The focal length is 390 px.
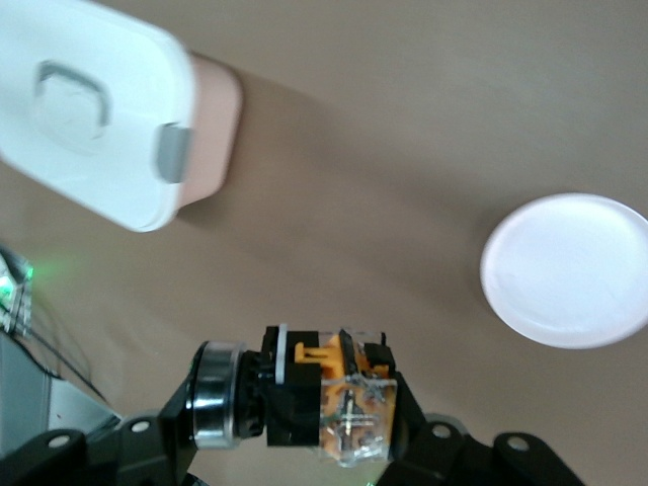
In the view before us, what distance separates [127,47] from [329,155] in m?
0.27

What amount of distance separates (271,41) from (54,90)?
0.28m

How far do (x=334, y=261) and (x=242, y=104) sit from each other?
0.26 m

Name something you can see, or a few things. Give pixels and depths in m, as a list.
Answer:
- orange switch [328, 400]: 0.121 m

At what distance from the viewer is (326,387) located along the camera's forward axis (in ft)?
0.40

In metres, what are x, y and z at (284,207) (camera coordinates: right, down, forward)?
(-0.063, -0.055, 0.579)

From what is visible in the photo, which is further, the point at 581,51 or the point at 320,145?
the point at 320,145

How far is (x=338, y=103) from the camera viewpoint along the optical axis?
20.05 inches

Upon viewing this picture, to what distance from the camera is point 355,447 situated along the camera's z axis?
12.6cm

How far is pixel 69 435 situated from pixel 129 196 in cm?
43.5

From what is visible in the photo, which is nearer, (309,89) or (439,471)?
(439,471)

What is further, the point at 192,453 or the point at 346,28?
the point at 346,28

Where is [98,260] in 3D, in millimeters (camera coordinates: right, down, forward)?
(-447, 32, 764)

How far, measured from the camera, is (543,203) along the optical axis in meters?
0.45

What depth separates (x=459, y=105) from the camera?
458mm

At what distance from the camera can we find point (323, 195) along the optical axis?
55.1cm

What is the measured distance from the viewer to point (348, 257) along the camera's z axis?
0.56m

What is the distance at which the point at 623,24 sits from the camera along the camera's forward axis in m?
0.39
